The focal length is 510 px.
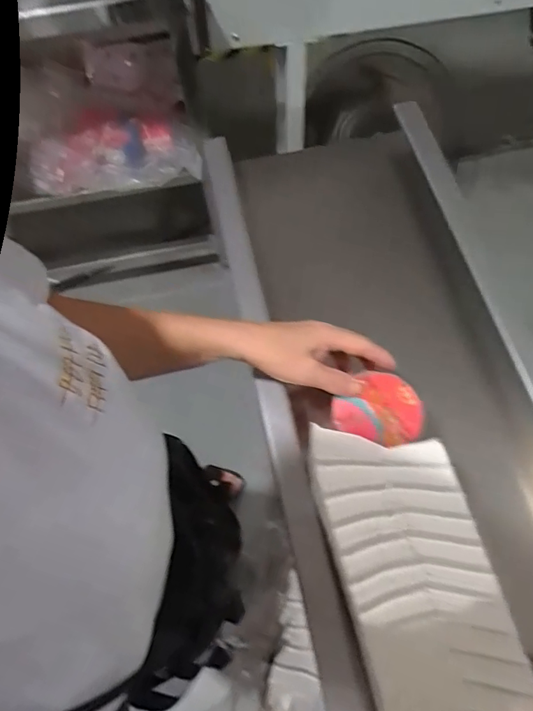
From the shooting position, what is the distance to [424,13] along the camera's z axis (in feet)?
3.784

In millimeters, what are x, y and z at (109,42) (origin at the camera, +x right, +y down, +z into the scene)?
(-447, -893, 1463)

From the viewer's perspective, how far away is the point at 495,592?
0.391m

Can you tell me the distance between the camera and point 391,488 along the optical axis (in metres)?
0.427

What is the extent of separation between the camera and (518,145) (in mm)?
1921

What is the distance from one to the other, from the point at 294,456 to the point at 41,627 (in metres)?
0.304

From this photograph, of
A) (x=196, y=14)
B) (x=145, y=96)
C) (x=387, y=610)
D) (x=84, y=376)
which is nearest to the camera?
(x=84, y=376)

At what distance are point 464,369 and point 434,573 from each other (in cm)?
35.6

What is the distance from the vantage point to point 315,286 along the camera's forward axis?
767mm

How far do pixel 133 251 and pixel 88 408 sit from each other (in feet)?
4.857

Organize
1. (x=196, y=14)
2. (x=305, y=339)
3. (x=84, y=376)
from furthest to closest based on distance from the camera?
(x=196, y=14)
(x=305, y=339)
(x=84, y=376)

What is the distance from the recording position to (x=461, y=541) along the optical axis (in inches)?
16.05

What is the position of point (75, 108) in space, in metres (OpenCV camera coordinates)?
(-0.492, -0.637, 1.319)

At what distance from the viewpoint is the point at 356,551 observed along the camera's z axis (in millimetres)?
409

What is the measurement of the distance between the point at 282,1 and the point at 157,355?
0.887 metres

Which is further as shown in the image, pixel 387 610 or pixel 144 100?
pixel 144 100

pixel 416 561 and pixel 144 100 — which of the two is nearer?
pixel 416 561

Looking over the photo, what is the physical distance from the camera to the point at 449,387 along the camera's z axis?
0.706 meters

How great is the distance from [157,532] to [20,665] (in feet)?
0.392

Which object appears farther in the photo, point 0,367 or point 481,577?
point 481,577

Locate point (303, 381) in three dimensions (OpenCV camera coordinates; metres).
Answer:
(0.034, 0.024, 0.471)

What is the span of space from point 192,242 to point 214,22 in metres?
0.657

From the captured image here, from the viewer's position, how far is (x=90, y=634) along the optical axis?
10.18 inches
